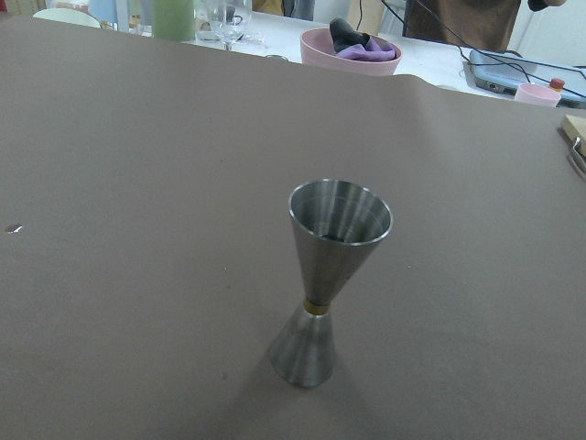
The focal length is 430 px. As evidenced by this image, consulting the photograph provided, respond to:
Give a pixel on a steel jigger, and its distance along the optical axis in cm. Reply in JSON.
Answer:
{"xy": [330, 275], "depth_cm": 19.5}

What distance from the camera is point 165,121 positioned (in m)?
0.47

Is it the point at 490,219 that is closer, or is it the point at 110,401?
the point at 110,401

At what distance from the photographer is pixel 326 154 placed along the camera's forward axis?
1.520 feet

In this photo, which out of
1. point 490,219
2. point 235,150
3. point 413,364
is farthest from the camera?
point 235,150

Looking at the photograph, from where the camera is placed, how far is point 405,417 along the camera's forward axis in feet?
0.80

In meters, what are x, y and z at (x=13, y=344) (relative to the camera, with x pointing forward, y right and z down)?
(0.247, -0.163, 0.071)

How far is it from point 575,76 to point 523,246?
93.7cm

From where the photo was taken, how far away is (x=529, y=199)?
0.44m

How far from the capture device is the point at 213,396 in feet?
0.78

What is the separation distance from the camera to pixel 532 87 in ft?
2.67

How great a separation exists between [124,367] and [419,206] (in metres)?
0.29

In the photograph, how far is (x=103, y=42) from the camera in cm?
63.6

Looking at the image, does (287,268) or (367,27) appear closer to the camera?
(287,268)

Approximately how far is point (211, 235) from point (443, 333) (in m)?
0.19

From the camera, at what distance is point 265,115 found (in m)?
0.52

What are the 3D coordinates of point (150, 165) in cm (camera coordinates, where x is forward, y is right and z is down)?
(40.6, -13.6, -5.4)

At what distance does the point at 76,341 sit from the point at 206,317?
0.08 meters
